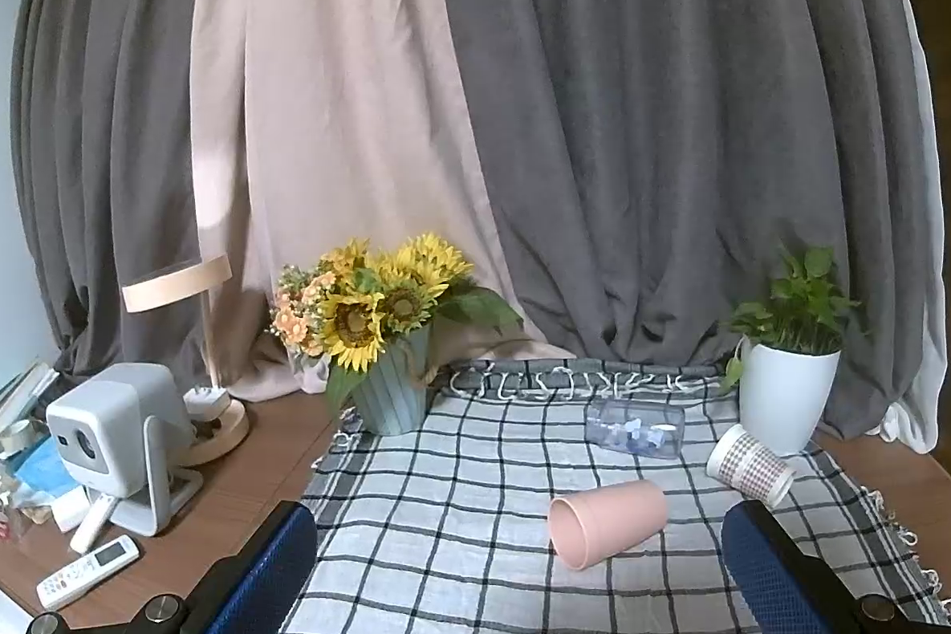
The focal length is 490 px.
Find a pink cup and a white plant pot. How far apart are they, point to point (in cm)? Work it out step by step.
Pink cup: at (605, 522), depth ≈ 42.6 cm
White plant pot: at (787, 389), depth ≈ 54.4 cm
Offset across the image ≈ 27.7 cm
Depth offset = 54.4 − 42.6 = 11.8 cm
Distance = √(offset across the image² + depth offset²) = √(27.7² + 11.8²) = 30.1 cm
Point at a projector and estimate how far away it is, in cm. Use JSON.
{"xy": [116, 442], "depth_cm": 40.5}
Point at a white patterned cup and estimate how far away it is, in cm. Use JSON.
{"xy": [750, 465], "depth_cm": 49.8}
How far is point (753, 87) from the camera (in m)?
0.55
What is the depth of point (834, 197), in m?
0.54
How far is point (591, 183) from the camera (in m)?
0.65
